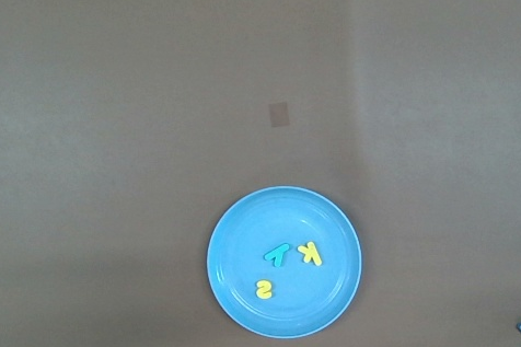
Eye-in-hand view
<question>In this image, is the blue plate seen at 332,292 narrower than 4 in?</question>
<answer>No.</answer>
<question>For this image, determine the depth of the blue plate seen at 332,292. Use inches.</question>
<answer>The blue plate seen at 332,292 appears at a camera distance of 22.1 in.</answer>
